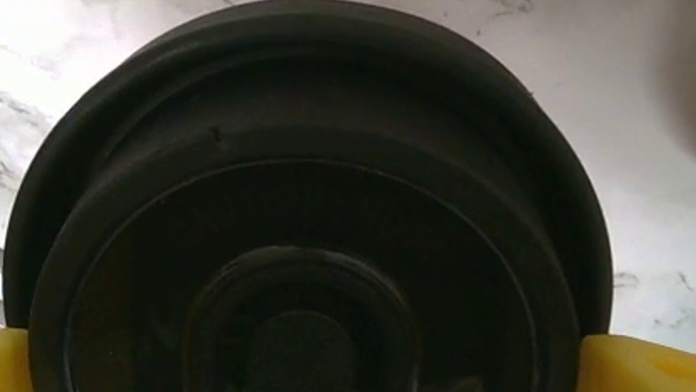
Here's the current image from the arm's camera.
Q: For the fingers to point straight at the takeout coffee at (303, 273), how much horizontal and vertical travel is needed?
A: 0.0 inches left, 0.8 inches up
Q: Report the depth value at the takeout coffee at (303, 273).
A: Approx. 3.2 inches
